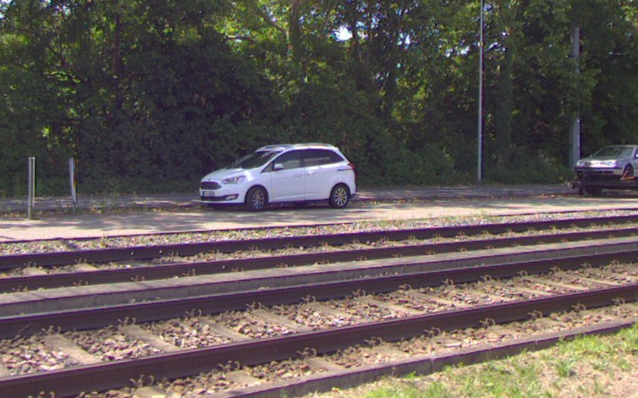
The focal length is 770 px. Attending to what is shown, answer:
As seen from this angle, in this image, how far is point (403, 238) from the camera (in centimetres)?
1125

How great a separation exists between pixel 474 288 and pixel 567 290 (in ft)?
2.81

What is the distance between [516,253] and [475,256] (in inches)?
20.8

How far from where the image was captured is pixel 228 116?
28.2 m

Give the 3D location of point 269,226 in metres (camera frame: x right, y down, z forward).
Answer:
(-0.84, 0.43, 12.92)

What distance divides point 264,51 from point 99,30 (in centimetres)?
585

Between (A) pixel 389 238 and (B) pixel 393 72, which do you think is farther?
(B) pixel 393 72

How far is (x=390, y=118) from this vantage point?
36.1 metres

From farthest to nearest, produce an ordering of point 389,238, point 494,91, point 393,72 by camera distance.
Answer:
point 393,72, point 494,91, point 389,238

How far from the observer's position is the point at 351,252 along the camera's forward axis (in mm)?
10450

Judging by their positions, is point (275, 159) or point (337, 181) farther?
point (337, 181)

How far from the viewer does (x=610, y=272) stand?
388 inches

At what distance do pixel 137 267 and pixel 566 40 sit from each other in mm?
35632

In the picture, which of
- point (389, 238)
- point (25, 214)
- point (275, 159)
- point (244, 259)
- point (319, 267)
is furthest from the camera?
point (275, 159)

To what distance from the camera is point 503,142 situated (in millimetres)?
36377

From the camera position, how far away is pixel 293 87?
2738 cm

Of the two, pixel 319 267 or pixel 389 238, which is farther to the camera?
pixel 389 238

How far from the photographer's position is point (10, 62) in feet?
70.8

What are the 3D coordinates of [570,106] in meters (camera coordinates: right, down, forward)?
(11.87, -4.37, 39.86)

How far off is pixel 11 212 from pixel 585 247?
10.7 m

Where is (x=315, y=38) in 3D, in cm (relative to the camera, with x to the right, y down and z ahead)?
(-18, -577, 2890)

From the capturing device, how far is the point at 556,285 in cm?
887

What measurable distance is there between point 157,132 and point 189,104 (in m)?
2.37
